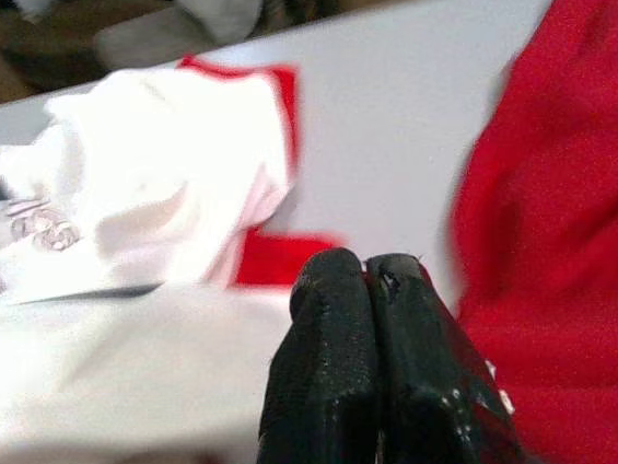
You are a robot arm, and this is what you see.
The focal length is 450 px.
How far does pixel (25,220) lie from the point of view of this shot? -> The distance from the camera to pixel (25,220) comes out to 23.8 centimeters.
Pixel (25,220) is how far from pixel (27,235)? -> distance from pixel (27,235) to pixel (25,220) is roughly 1.1 centimeters
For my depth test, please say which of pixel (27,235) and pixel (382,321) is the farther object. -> Ranking pixel (27,235) and pixel (382,321) by depth, the farther comes out as pixel (27,235).
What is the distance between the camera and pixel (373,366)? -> The z-distance from the camera to pixel (373,366) is 6.2 centimeters.
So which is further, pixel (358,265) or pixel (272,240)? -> Checking pixel (358,265) against pixel (272,240), the farther from the camera turns out to be pixel (272,240).
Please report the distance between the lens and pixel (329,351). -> As far as I can tell, pixel (329,351) is 6.3 centimeters from the camera.
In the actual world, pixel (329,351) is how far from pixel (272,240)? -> The actual distance between pixel (329,351) and pixel (272,240) is close to 22.2 centimeters.
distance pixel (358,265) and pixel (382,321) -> The segment joining pixel (358,265) and pixel (382,321) has a length of 2.0 centimeters.
